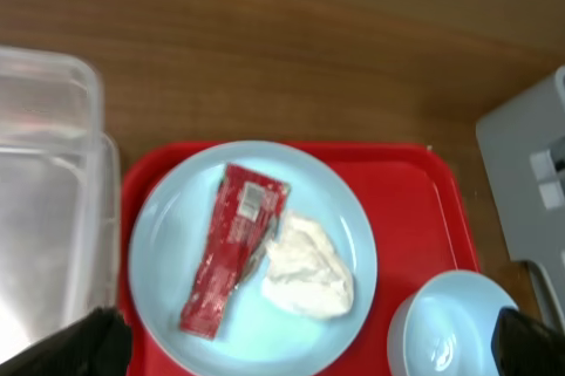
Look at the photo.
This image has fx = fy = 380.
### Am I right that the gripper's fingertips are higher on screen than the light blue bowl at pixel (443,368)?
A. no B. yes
B

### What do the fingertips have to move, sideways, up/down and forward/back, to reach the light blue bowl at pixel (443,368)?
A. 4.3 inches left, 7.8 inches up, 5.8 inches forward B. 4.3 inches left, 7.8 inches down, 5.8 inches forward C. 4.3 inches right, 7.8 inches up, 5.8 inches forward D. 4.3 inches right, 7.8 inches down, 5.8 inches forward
D

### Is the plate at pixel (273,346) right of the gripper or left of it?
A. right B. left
B

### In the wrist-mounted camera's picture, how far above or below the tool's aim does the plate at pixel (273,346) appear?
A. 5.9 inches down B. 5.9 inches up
A

